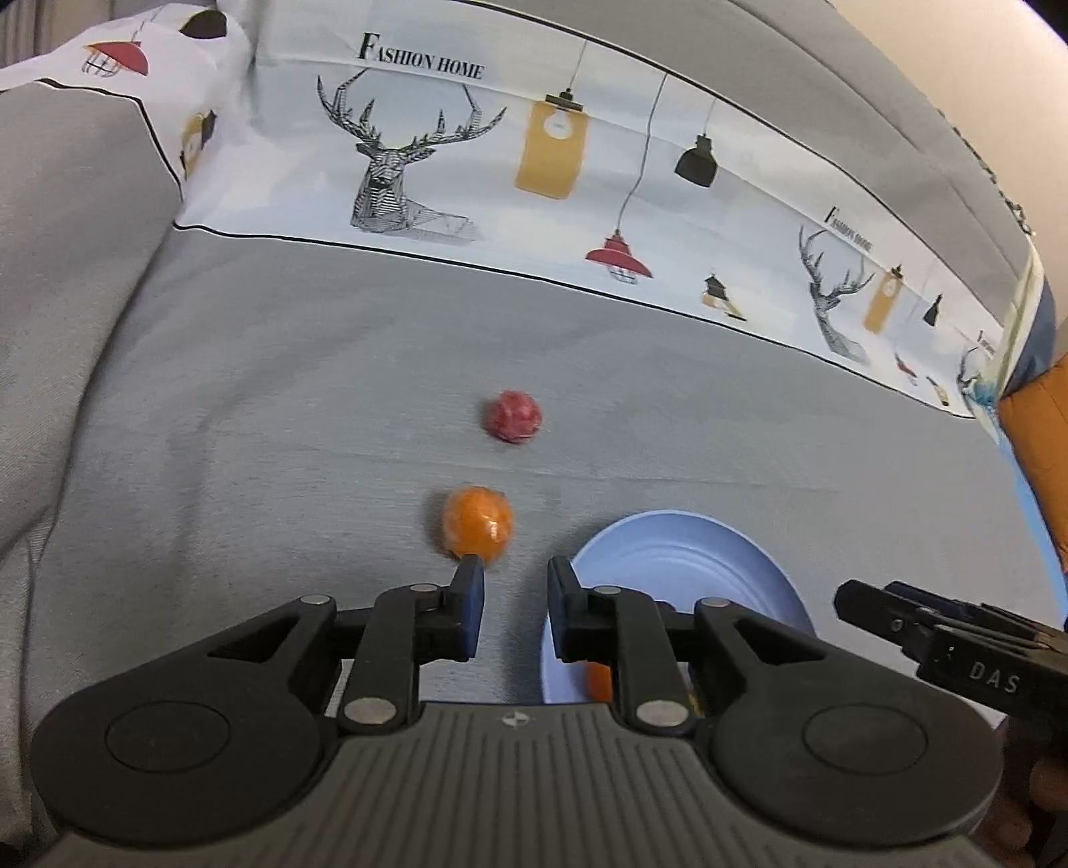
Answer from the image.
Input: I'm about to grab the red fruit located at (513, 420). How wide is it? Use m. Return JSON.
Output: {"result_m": 0.033}
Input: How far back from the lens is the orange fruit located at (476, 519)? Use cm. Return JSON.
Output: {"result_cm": 24.6}
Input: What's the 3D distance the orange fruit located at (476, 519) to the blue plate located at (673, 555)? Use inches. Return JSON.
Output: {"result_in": 5.3}
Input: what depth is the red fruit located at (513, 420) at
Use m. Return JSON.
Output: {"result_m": 0.311}
